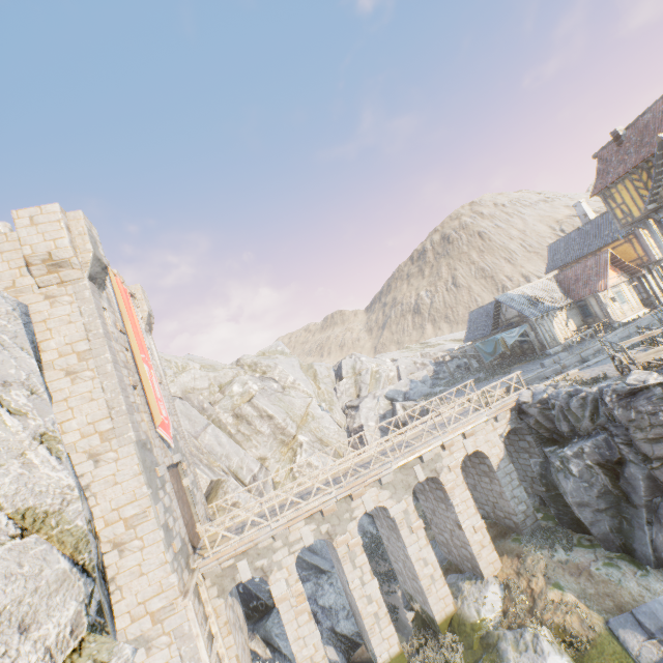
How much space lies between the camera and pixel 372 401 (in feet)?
116

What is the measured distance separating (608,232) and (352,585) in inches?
1435

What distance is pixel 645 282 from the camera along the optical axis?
2992 centimetres

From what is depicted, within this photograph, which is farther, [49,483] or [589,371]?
[589,371]

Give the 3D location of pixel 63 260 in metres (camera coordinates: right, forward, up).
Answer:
(-9.97, 12.34, 2.64)

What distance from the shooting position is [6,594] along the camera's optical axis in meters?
3.99

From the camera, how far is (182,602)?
10.6 meters

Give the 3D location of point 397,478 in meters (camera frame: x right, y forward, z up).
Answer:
(3.17, 15.98, -7.06)

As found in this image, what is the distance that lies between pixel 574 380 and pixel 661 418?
15.5 feet

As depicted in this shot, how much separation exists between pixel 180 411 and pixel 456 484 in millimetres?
19816

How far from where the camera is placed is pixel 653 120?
66.4ft

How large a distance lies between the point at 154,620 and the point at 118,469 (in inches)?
190

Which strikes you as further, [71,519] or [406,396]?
[406,396]

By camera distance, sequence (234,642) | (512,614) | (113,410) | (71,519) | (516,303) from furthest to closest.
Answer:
(516,303), (512,614), (234,642), (113,410), (71,519)

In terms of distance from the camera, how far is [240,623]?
591 inches

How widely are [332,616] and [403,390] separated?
22.0m

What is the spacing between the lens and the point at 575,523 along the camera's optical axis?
16047 mm

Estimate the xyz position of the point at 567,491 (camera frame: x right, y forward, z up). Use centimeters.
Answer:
(1088, 1530, -739)

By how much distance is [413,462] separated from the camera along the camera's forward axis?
1636 cm

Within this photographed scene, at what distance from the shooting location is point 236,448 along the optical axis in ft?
87.9

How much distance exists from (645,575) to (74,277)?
2455 centimetres

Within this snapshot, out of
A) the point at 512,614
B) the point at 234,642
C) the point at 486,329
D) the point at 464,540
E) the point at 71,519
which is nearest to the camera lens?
the point at 71,519

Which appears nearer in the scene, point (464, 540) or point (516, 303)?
point (464, 540)
